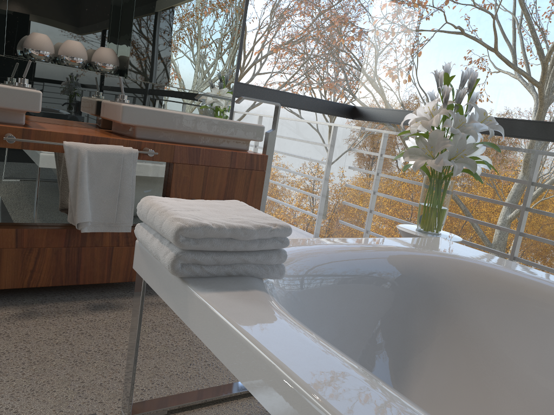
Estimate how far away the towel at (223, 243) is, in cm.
123.3
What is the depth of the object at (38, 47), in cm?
229.7
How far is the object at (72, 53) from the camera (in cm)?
238.4
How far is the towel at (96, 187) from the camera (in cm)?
196.6
